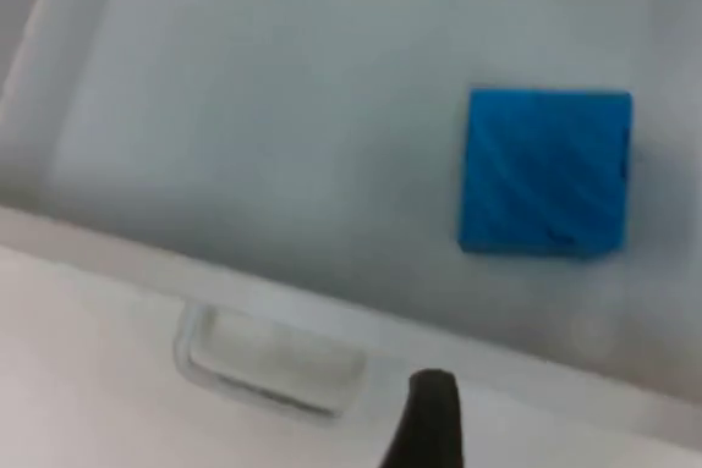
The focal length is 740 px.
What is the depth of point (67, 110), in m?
0.321
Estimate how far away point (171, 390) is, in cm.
28.1
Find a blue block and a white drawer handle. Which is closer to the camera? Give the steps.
Blue block: at (546, 161), depth: about 23.1 cm
White drawer handle: at (250, 391), depth: about 27.9 cm
Comparison: 23.1 < 27.9
Answer: blue block
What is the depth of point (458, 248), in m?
0.288
